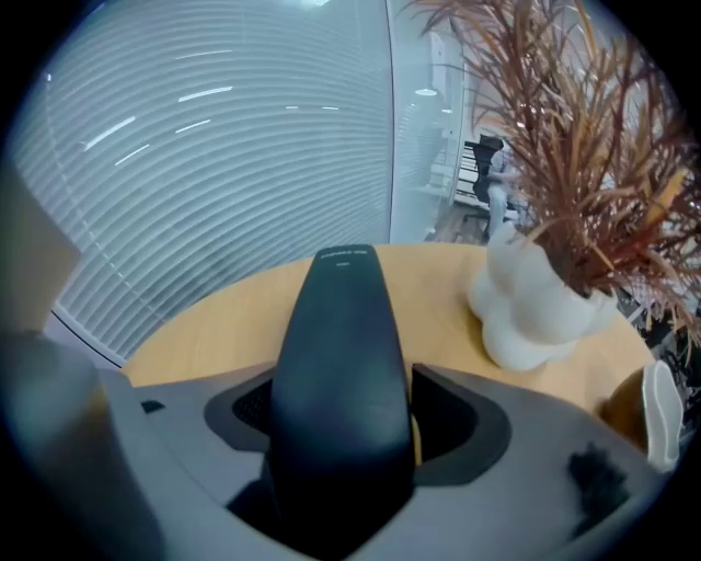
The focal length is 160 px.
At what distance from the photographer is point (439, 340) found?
127 millimetres

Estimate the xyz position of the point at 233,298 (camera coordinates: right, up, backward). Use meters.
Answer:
(-0.148, -0.025, -0.176)

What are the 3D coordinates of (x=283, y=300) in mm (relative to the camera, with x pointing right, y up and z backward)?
(-77, -24, -171)

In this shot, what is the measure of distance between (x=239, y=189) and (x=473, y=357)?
1.556 ft

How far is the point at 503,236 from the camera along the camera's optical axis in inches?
3.80

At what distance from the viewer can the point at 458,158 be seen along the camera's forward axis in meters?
1.75

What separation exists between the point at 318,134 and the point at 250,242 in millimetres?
347

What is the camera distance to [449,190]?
194.9cm

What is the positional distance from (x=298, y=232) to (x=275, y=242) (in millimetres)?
79

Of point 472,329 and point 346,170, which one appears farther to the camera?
point 346,170

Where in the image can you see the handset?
(338, 362)

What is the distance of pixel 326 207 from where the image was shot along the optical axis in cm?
51.9

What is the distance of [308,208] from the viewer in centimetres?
46.6

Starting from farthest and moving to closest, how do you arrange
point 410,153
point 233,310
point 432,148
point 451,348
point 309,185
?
point 432,148 > point 410,153 > point 309,185 > point 233,310 > point 451,348

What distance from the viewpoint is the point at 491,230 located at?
1.42m

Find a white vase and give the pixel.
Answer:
(537, 307)

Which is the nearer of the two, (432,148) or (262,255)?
(262,255)

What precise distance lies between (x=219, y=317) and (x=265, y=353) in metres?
0.09

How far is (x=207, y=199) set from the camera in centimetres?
25.2
